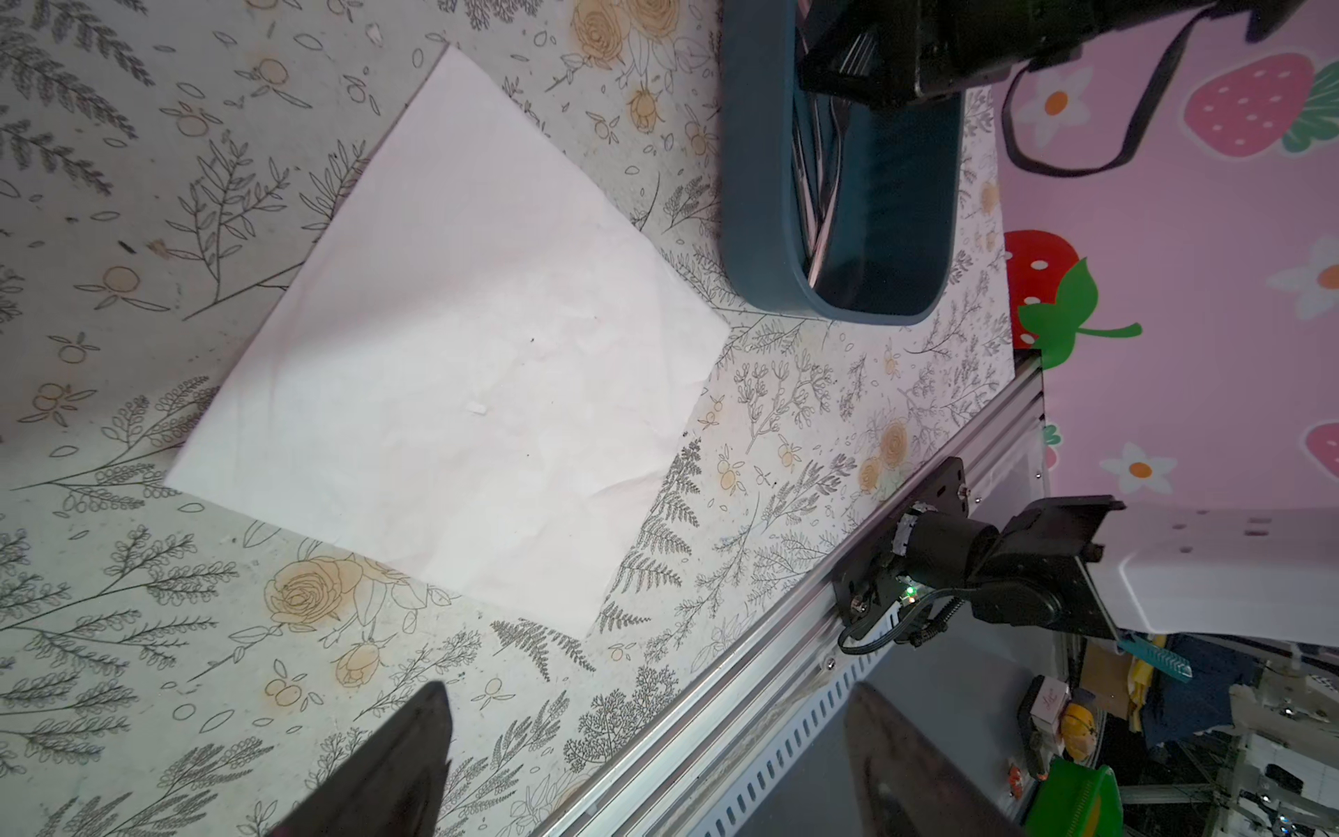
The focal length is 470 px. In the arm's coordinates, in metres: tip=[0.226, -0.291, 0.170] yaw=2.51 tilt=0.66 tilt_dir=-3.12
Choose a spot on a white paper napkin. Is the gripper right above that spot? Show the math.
White paper napkin: pixel (443, 420)
Where the gripper would land: (473, 528)
Gap right in the picture ≈ -0.012 m
Gap up in the picture ≈ 0.050 m
Picture right, in the arm's axes = (cos(yaw), sin(yaw)) = (cos(2.51), sin(2.51)) = (-0.807, 0.590)
Picture up, in the arm's axes = (-sin(yaw), cos(yaw)) = (-0.590, -0.807)
Move = gap right · picture right + gap up · picture up = -0.012 · (-0.807, 0.590) + 0.050 · (-0.590, -0.807) = (-0.020, -0.047) m
Goal = tip + move = (0.226, -0.291) + (-0.020, -0.047) = (0.206, -0.338) m
Distance to move = √((-0.020)² + (-0.047)²) = 0.051 m
Lined up (within 0.02 m)? 0.051 ≥ 0.02, so no
